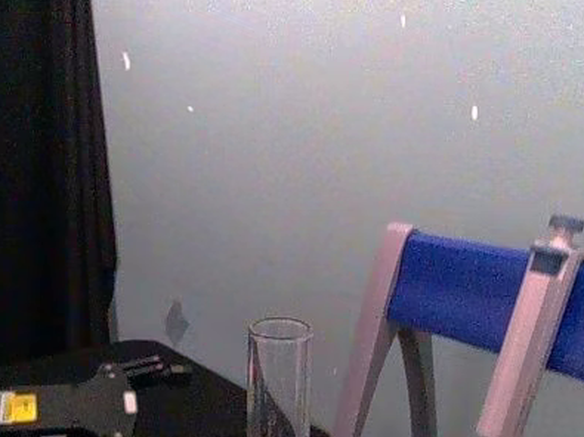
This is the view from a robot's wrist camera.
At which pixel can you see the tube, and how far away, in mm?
(278, 405), 136 millimetres

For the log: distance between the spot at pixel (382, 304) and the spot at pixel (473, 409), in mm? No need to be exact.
173

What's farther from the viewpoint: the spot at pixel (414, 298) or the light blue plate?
Not in the image.

